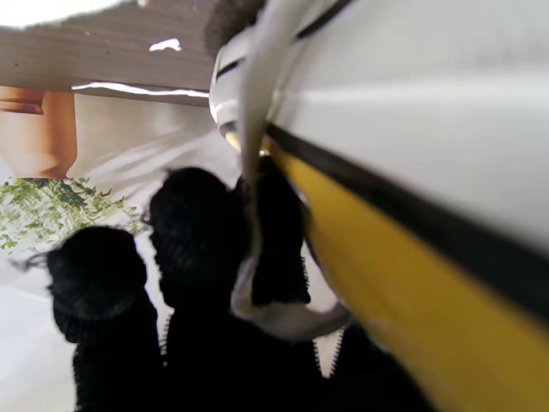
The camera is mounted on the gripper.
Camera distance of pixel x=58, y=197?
36.2 cm
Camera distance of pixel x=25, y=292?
36.1 cm
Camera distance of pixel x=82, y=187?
37.4 cm
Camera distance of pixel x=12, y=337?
36.1 cm
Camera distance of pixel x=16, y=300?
35.8 cm
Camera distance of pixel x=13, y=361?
36.6 cm
